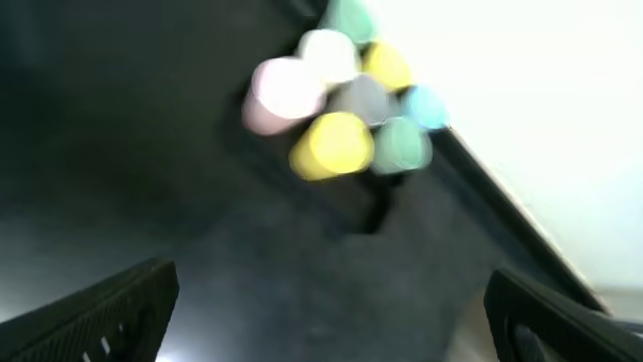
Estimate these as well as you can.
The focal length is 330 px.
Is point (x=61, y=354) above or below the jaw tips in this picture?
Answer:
Below
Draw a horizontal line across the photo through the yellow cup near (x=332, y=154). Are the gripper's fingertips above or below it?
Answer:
Below
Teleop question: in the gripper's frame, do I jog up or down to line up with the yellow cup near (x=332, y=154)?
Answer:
Down
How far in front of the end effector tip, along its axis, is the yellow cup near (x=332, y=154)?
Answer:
~11.1 in
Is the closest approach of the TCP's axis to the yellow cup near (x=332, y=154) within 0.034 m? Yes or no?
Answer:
No
